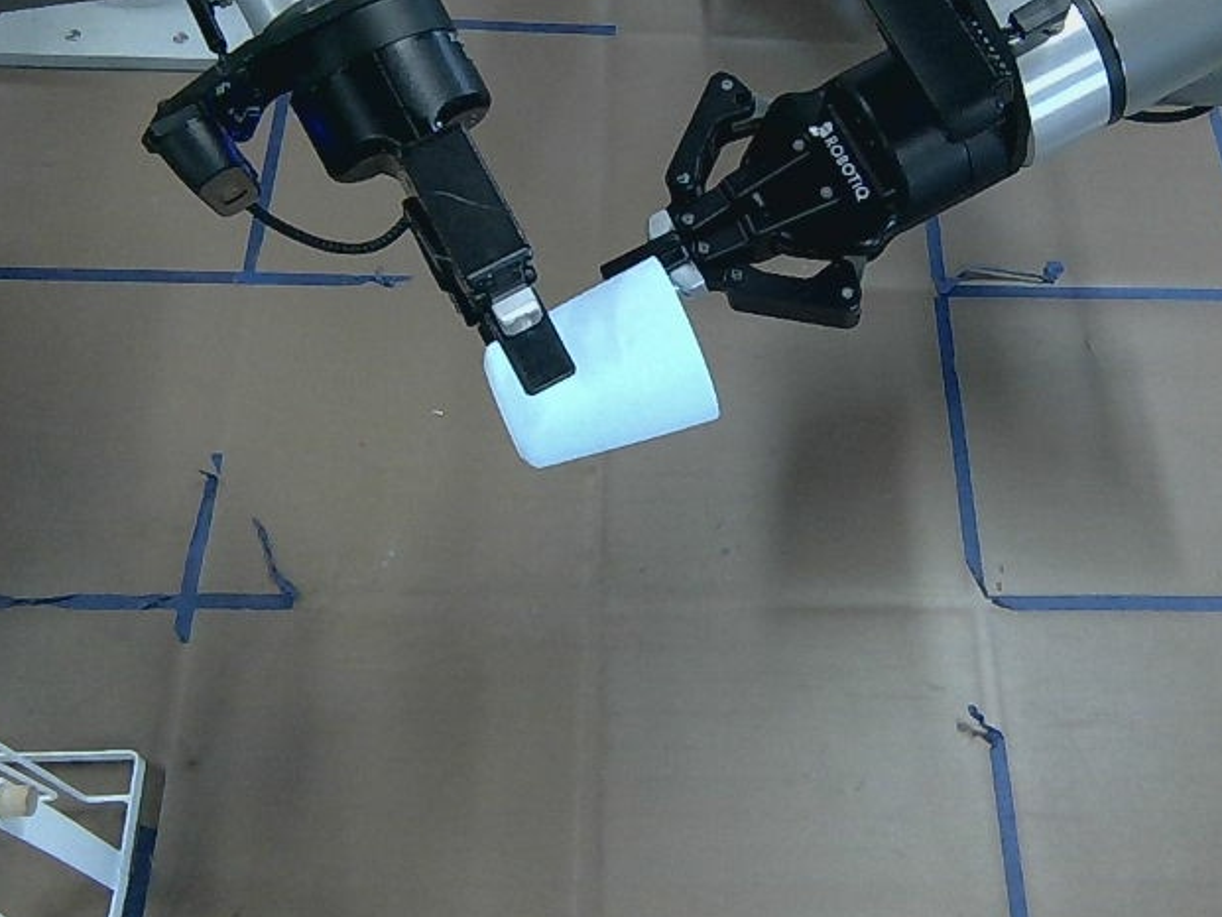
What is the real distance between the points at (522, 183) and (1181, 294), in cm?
48.6
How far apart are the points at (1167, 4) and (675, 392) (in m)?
0.262
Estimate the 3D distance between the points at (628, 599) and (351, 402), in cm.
23.1
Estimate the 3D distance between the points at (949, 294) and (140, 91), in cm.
63.3
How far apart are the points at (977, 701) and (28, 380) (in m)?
0.649
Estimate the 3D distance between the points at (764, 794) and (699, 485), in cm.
20.2
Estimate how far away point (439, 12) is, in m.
0.560
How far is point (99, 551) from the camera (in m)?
0.855
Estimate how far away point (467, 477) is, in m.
0.894
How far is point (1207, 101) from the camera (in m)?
0.711
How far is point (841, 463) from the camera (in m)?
0.907
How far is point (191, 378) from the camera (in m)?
0.917
